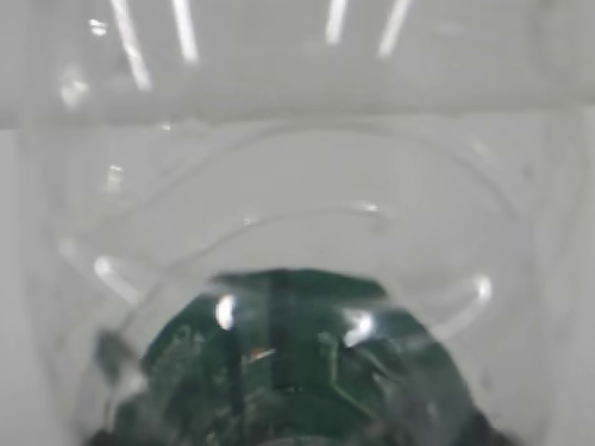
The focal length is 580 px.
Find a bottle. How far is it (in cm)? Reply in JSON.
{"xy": [302, 211], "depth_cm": 28.5}
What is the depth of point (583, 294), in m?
0.210
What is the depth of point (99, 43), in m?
0.345
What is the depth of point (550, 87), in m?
0.331
